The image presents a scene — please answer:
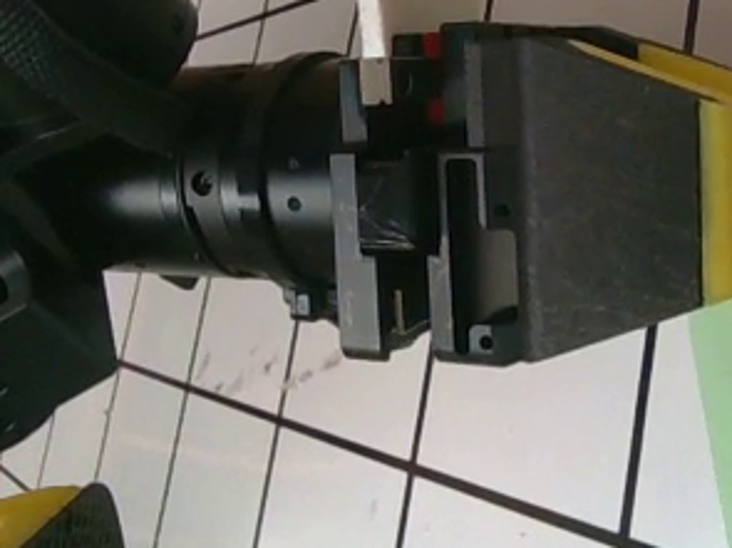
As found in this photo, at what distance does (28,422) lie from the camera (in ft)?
0.873

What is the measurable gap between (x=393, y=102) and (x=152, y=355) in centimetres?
40.1

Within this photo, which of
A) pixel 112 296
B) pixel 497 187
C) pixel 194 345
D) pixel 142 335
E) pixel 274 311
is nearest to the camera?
pixel 497 187

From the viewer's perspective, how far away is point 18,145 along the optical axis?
0.224 meters

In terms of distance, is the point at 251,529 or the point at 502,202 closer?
the point at 502,202

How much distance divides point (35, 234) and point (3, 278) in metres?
0.014

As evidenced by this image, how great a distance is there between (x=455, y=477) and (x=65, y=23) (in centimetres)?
19.7

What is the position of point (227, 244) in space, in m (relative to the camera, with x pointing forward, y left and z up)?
(0.237, 0.032, 0.007)

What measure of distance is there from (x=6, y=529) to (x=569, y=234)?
0.365 ft

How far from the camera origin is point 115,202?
24.8cm

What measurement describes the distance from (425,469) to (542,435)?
5.9cm

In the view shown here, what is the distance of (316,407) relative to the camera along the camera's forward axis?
0.412 meters

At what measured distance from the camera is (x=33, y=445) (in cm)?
71.1

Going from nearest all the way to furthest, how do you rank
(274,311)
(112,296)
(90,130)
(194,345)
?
(90,130), (274,311), (194,345), (112,296)

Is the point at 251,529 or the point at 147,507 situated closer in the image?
the point at 251,529

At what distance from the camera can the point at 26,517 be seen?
0.289ft

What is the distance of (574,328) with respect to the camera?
0.175 m

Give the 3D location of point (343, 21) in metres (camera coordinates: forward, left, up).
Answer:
(0.452, 0.010, 0.118)

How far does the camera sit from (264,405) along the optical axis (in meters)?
0.449

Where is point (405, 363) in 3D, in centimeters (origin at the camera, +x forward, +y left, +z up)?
(36.6, -1.5, -3.2)

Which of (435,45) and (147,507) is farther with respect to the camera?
(147,507)

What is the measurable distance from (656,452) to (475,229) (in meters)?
0.108

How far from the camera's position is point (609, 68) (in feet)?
0.537
